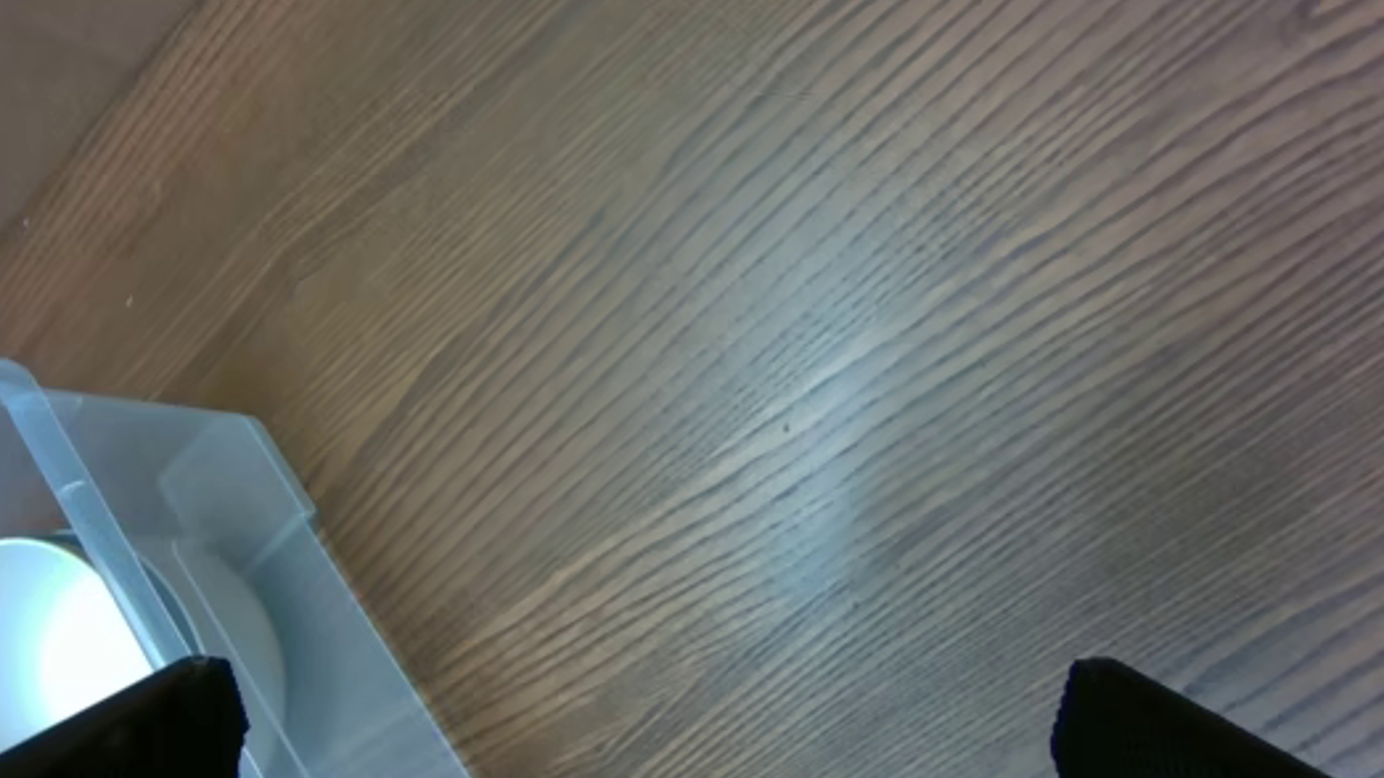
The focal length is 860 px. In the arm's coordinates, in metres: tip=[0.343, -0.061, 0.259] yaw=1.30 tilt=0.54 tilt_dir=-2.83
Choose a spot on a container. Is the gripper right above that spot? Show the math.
Container: at (117, 488)
Going straight down, the gripper lands at: (848, 490)
Offset right in the image ≈ -0.268 m
Offset up in the image ≈ 0.001 m
Image right, in the arm's axes = (cos(yaw), sin(yaw)) = (cos(1.30), sin(1.30)) = (0.267, 0.964)
Image up, in the arm's axes = (-sin(yaw), cos(yaw)) = (-0.964, 0.267)
Move = offset right · image right + offset up · image up = -0.268 · (0.267, 0.964) + 0.001 · (-0.964, 0.267) = (-0.073, -0.258) m
New position = tip + move = (0.343, -0.061) + (-0.073, -0.258) = (0.270, -0.319) m
Distance to move = √((-0.073)² + (-0.258)²) = 0.268 m
Lined up (within 0.02 m)? 0.268 ≥ 0.02, so no
